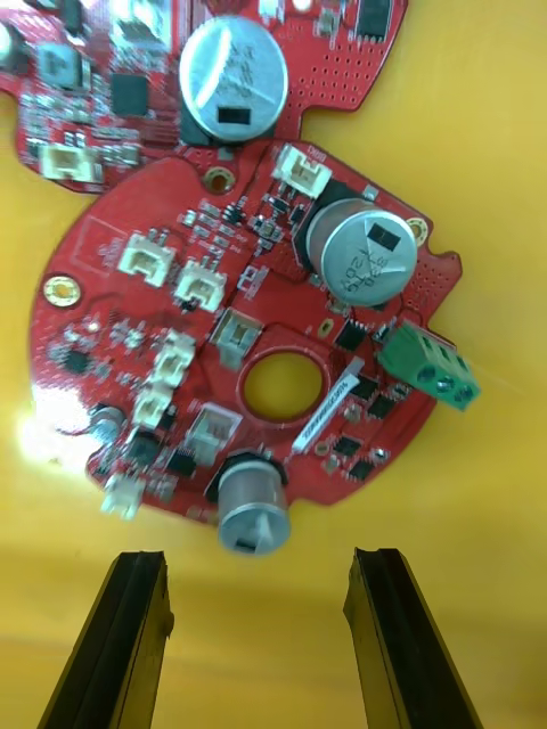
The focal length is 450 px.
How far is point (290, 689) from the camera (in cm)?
15.2
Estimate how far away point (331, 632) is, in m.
0.141
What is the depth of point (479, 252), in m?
0.095
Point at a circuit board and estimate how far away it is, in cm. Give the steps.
Location: (162, 312)
Endpoints: (39, 288), (377, 356)
Span in the image = sqrt((377 - 39)**2 + (356 - 288)**2) = 345 px
Physical span ~ 7.2 cm
Depth = focal length * physical span / span in the image = 450 * 7.2 / 345 = 9.4 cm
